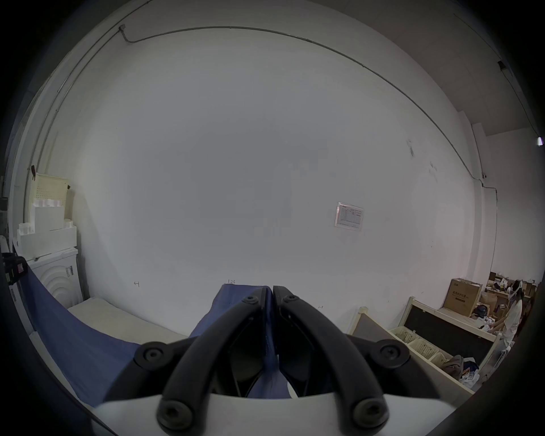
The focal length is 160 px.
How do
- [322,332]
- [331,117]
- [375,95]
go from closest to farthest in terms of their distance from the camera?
[322,332] → [331,117] → [375,95]

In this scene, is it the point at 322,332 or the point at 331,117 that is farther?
the point at 331,117

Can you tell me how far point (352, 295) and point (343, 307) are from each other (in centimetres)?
11.5

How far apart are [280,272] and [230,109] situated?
1046 millimetres

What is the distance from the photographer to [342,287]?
100.1 centimetres

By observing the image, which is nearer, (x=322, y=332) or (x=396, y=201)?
(x=322, y=332)

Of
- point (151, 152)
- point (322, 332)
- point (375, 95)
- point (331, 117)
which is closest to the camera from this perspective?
point (322, 332)

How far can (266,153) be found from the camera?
2.927 feet

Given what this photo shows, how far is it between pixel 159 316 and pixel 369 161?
1858 mm

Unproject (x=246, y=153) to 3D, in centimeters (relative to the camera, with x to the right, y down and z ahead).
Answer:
(-14.9, -37.0, 87.4)

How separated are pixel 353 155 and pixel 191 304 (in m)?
1.449

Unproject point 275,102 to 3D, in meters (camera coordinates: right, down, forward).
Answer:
(0.018, -0.759, 0.888)

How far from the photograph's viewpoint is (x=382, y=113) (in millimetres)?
1044

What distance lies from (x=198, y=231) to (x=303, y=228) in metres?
0.604

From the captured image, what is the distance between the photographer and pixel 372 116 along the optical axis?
102.1 centimetres

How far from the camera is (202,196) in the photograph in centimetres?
84.2

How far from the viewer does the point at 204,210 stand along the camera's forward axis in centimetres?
84.6

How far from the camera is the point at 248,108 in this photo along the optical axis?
863mm

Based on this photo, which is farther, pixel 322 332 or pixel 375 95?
pixel 375 95

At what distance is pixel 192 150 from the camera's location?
0.821 m

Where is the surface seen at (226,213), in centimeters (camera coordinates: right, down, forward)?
(-25.5, -3.0, 86.6)

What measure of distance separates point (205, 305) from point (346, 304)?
3.231 feet

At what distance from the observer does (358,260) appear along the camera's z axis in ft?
3.337
